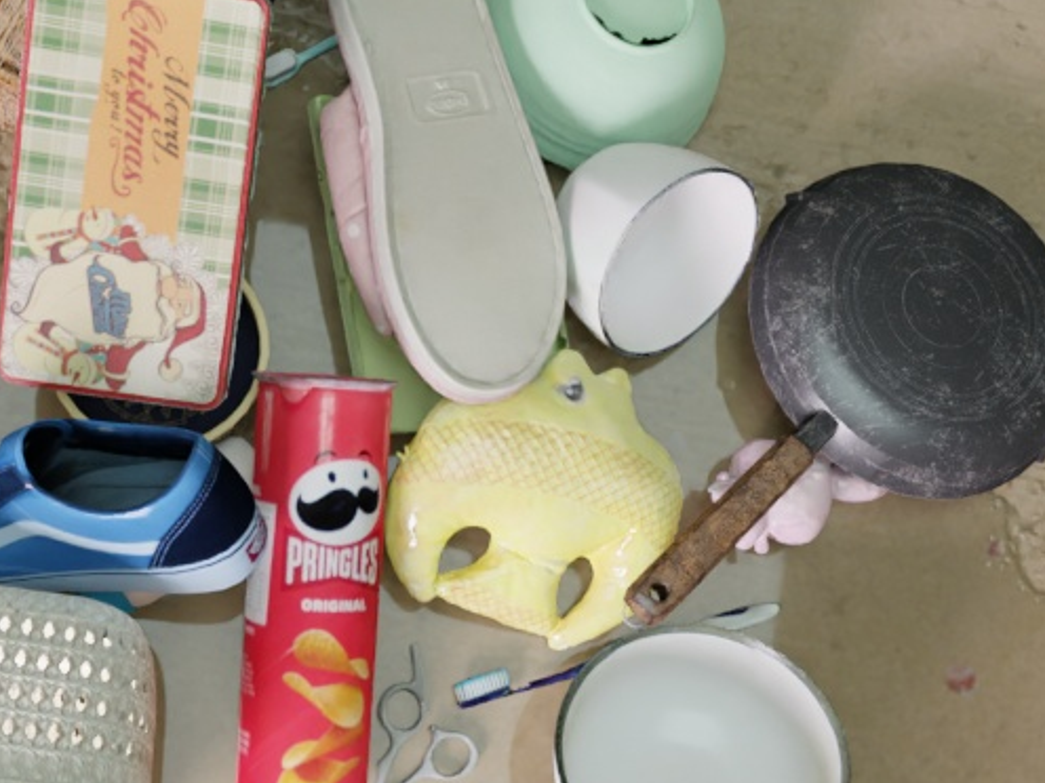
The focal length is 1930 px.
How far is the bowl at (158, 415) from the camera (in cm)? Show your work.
Edges: (66, 414), (257, 300)
True size ~ 11.6 cm
Apparent size = sqrt((257 - 66)**2 + (414 - 300)**2) = 222 px
Depth = focal length * true size / apparent size = 1930 * 11.6 / 222 = 100.8 cm
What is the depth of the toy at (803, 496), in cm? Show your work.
Edges: (706, 490), (887, 490)
True size ~ 10.0 cm
Apparent size = 887 - 706 = 181 px
Depth = focal length * true size / apparent size = 1930 * 10.0 / 181 = 106.6 cm
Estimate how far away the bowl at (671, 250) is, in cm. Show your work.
Edges: (653, 143), (653, 355)
True size ~ 11.5 cm
Apparent size = 355 - 143 = 212 px
Depth = focal length * true size / apparent size = 1930 * 11.5 / 212 = 104.7 cm
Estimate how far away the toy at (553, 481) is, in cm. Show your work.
Edges: (562, 348), (561, 651)
True size ~ 16.0 cm
Apparent size = sqrt((562 - 561)**2 + (651 - 348)**2) = 303 px
Depth = focal length * true size / apparent size = 1930 * 16.0 / 303 = 101.9 cm
